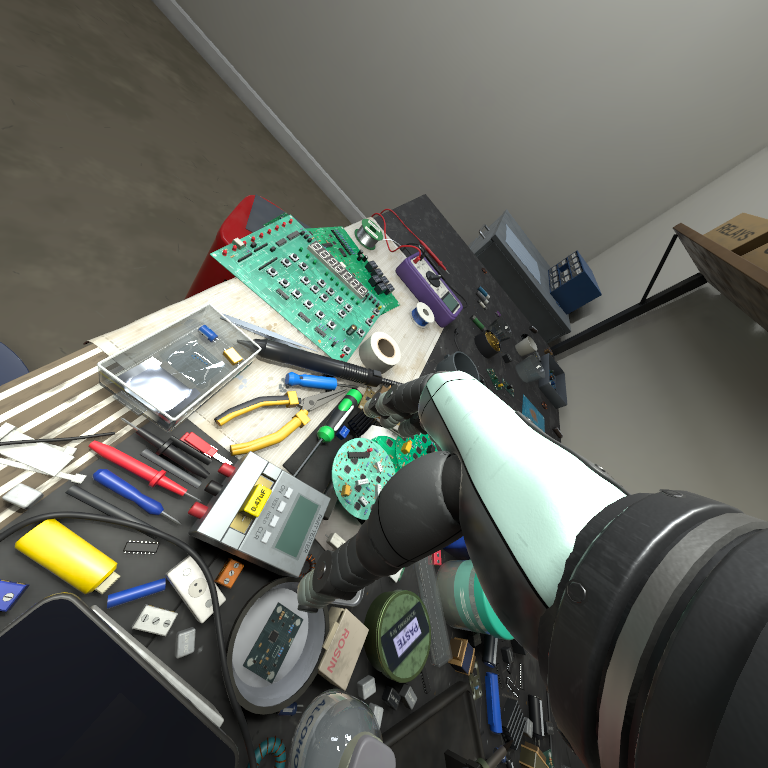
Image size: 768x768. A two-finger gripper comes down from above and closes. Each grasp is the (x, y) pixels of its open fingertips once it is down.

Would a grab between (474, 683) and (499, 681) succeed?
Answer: Yes

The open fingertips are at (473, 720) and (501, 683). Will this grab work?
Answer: No

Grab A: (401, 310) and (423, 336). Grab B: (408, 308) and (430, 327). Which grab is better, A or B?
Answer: B

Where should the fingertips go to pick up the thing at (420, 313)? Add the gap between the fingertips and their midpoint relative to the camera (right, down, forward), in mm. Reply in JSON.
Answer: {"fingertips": [[409, 304], [429, 330]], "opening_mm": 71, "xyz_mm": [77, -144, 634]}

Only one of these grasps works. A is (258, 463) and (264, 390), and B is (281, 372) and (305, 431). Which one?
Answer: B

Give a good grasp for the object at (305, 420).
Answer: [[272, 390], [301, 435]]

